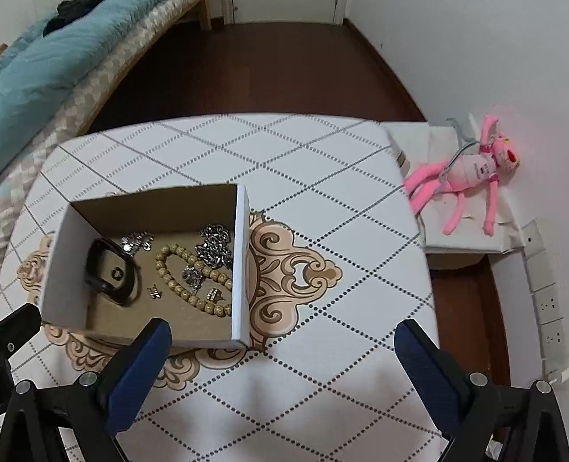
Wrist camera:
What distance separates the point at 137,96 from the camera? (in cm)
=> Depth: 110.6 cm.
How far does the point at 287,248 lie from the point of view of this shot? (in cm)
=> 25.8 cm or so.
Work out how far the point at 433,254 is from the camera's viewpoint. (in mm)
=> 577 mm or so.
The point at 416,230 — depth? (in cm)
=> The point at 416,230 sits about 27.2 cm away.
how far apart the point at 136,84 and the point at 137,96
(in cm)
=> My estimate is 15.7 cm.
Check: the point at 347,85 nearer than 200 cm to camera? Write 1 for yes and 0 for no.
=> 1
